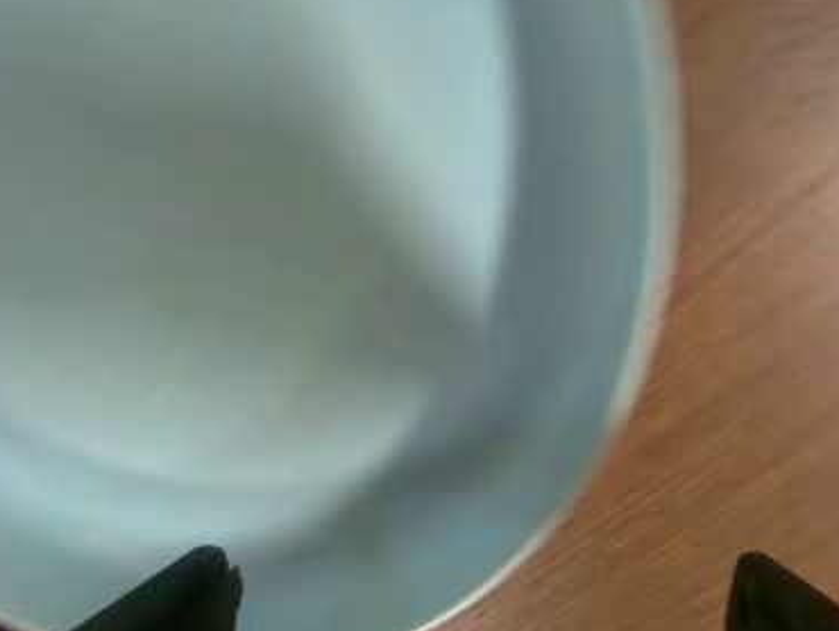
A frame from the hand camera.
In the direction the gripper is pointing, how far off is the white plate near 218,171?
71 mm
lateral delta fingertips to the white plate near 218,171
51 mm left
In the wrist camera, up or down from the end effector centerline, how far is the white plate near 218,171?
37 mm up
